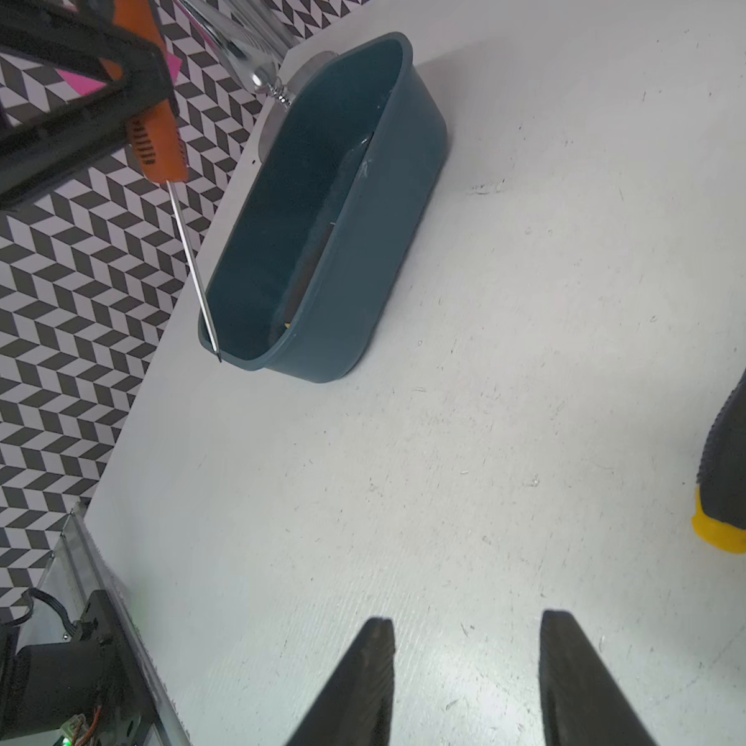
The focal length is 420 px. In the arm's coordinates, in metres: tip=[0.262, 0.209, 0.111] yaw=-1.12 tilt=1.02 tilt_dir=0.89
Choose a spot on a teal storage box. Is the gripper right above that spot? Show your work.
Teal storage box: pixel (390, 143)
Going straight down, the gripper lands at: (587, 611)
Offset right in the picture ≈ -0.075 m
Offset up in the picture ≈ 0.254 m
Picture right, in the arm's axes = (cos(yaw), sin(yaw)) = (cos(-1.12), sin(-1.12)) = (0.436, -0.900)
Picture up, in the arm's axes = (-sin(yaw), cos(yaw)) = (0.900, 0.436)
Move = offset right × picture right + offset up × picture up = -0.075 × (0.436, -0.900) + 0.254 × (0.900, 0.436) = (0.196, 0.178) m
Goal = tip + move = (0.262, 0.209) + (0.196, 0.178) = (0.458, 0.387) m
Length of the move = √(0.196² + 0.178²) = 0.265 m
Lined up (within 0.02 m)? 0.265 ≥ 0.02, so no
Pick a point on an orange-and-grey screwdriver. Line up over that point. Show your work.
Orange-and-grey screwdriver: pixel (154, 135)
Going straight down, the gripper lands at: (587, 611)
Offset right in the picture ≈ -0.099 m
Offset up in the picture ≈ 0.157 m
Picture right, in the arm's axes = (cos(yaw), sin(yaw)) = (cos(-1.12), sin(-1.12)) = (0.436, -0.900)
Picture up, in the arm's axes = (-sin(yaw), cos(yaw)) = (0.900, 0.436)
Move = offset right × picture right + offset up × picture up = -0.099 × (0.436, -0.900) + 0.157 × (0.900, 0.436) = (0.098, 0.158) m
Goal = tip + move = (0.262, 0.209) + (0.098, 0.158) = (0.360, 0.367) m
Length of the move = √(0.098² + 0.158²) = 0.186 m
Lined up already (within 0.02 m)? 0.186 ≥ 0.02, so no
